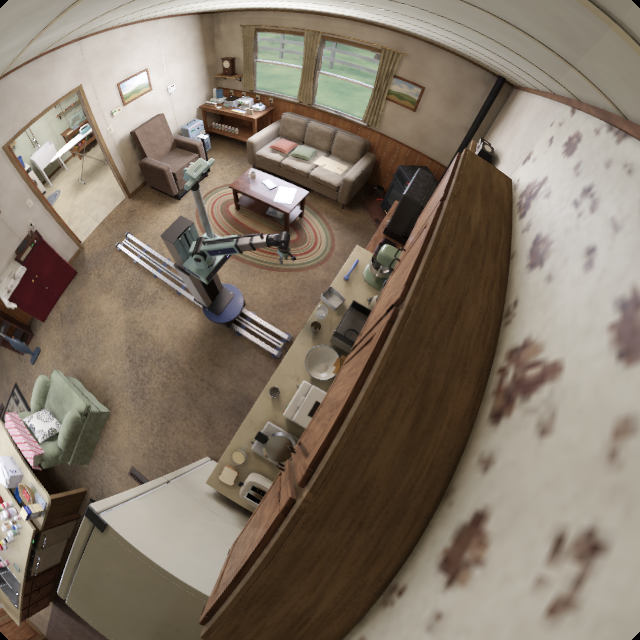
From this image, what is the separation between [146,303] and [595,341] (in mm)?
3493

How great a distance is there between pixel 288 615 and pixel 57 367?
148.29 inches

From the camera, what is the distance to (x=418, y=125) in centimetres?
261.8

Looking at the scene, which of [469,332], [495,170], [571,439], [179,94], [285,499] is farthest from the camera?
[179,94]

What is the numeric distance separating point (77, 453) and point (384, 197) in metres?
5.175

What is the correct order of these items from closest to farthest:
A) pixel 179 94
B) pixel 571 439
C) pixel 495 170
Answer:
1. pixel 571 439
2. pixel 495 170
3. pixel 179 94

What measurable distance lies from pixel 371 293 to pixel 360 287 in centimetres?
9.7

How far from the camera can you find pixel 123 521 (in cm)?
63.2

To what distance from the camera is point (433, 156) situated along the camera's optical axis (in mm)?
2888

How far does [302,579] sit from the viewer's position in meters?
0.388

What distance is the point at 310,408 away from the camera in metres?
1.457

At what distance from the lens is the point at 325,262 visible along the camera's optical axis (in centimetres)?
317.7

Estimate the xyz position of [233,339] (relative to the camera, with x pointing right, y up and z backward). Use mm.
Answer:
(-901, -203, -2705)

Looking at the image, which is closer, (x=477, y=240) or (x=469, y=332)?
(x=469, y=332)

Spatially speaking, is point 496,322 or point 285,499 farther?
point 496,322

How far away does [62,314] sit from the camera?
246.2 cm

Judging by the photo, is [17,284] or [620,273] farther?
[17,284]

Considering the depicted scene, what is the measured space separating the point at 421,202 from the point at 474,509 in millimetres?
2151

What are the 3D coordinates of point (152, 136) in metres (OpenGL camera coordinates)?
(-2.339, 2.563, -2.632)

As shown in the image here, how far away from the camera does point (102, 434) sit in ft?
6.884

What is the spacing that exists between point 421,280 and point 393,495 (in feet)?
1.764

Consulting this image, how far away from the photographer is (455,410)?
1.861 feet

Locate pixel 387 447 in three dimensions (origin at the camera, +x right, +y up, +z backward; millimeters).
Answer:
(145, -273, -522)
